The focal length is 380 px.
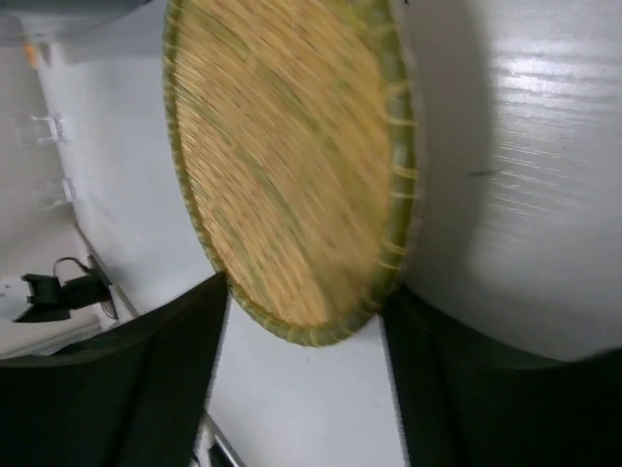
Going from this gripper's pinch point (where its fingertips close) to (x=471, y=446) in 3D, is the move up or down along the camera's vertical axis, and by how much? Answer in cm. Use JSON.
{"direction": "down", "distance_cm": 1.9}

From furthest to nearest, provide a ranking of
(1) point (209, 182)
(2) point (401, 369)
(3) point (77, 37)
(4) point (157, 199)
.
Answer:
(3) point (77, 37) → (4) point (157, 199) → (1) point (209, 182) → (2) point (401, 369)

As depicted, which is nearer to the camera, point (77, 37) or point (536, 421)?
point (536, 421)

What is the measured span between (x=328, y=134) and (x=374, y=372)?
0.10 m

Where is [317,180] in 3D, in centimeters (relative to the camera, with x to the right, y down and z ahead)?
(-0.1, -1.9, 14.7)

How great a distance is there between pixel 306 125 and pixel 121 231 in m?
0.46

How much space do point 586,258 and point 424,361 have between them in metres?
0.04

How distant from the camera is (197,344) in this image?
0.11 m

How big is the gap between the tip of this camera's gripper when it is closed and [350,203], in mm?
36

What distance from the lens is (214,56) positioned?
18.1 centimetres

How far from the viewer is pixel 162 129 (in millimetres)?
287

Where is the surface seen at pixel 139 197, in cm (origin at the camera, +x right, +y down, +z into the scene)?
(-18.6, -3.5, 39.2)

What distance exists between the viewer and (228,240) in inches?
8.30

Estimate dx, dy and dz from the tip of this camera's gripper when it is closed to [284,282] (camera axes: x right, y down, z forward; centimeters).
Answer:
(-1.1, 0.5, 2.8)

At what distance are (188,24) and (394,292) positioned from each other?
167mm

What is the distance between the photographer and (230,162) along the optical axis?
194mm

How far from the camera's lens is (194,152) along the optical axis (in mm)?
220

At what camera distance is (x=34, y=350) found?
0.92 meters

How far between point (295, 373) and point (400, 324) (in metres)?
0.12

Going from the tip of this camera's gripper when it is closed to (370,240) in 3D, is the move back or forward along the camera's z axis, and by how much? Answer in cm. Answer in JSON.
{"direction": "back", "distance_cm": 2.1}

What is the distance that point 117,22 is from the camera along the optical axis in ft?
1.00

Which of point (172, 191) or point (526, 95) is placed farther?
point (172, 191)

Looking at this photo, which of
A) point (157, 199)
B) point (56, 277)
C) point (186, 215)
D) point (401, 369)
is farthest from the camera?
point (56, 277)

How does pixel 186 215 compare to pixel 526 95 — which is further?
pixel 186 215

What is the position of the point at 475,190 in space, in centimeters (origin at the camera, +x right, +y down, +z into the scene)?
(4.3, -1.1, 10.5)

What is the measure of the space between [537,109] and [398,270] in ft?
0.19

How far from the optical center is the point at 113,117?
0.39 m
